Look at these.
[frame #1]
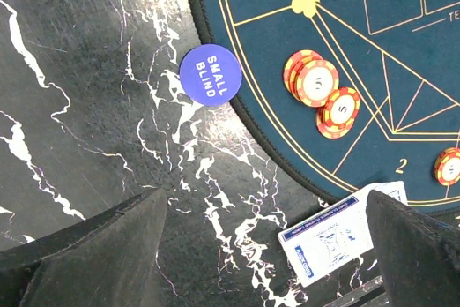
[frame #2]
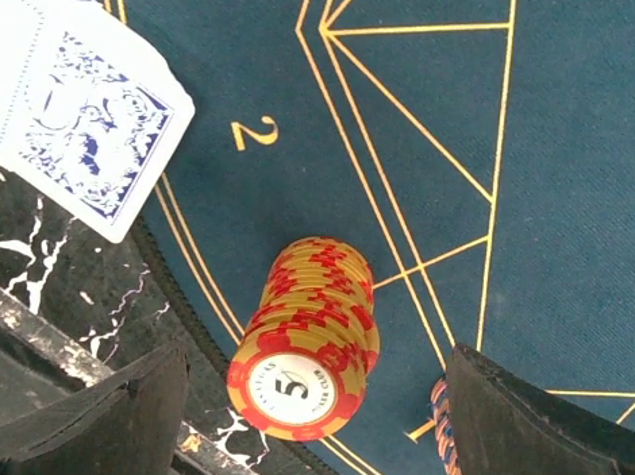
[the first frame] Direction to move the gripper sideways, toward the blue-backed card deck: right.
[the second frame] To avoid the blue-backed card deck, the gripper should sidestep right.
